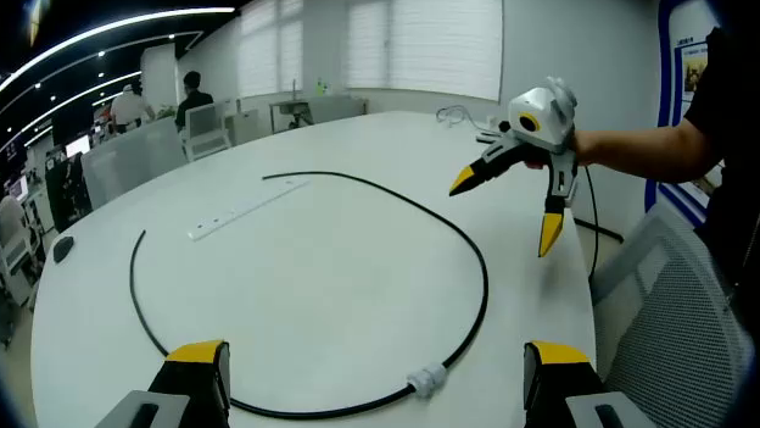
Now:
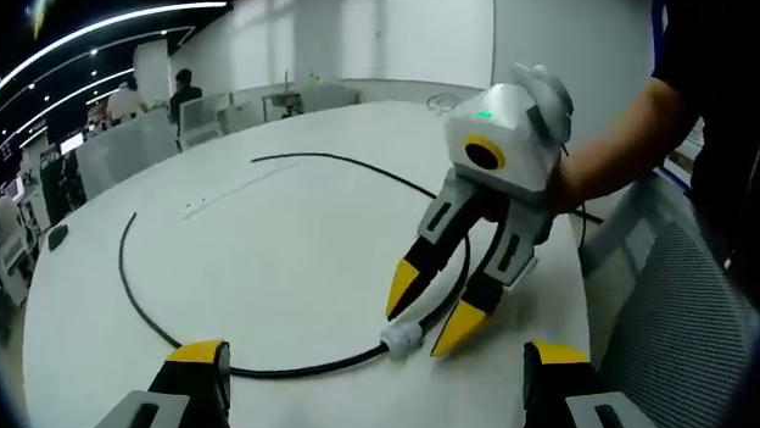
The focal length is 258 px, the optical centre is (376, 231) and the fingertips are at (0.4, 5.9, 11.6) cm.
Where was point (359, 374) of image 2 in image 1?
[383, 417]
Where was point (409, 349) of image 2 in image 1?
[434, 389]
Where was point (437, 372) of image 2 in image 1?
[458, 409]
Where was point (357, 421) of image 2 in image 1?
out of view
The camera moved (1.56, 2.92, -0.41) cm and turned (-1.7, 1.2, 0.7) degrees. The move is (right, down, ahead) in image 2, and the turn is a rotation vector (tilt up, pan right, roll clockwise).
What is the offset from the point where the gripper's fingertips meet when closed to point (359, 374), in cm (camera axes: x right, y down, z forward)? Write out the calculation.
In image 1: (383, 417)
Lens distortion: too large to triangulate
Estimated depth: about 16.8 cm
Right of the camera: about -1.2 cm
Down from the camera: about 10.5 cm
From the fingertips = (right, down, depth) - fingertips = (-1.2, 10.5, 16.8) - (0.4, 5.9, 11.6) = (-1.6, 4.6, 5.2) cm
Between the fingers? no
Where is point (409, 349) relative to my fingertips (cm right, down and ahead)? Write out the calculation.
In image 1: (434, 389)
Lens distortion: too large to triangulate
Estimated depth: about 18.4 cm
Right of the camera: about 2.6 cm
Down from the camera: about 9.1 cm
From the fingertips = (right, down, depth) - fingertips = (2.6, 9.1, 18.4) - (0.4, 5.9, 11.6) = (2.2, 3.2, 6.8) cm
Between the fingers? no
